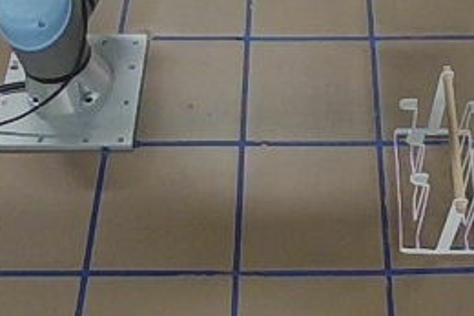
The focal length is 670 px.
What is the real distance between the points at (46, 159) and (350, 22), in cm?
62.0
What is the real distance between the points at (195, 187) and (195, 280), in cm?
16.7
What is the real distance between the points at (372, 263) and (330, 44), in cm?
45.4
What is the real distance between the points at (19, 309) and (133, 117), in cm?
37.3
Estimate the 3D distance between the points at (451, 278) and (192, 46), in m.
0.650
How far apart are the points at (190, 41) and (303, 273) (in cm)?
52.3
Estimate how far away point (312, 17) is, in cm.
132.2
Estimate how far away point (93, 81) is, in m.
1.169
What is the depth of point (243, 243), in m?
1.086
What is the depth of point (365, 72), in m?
1.259
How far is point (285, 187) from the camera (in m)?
1.136
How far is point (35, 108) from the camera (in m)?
1.188
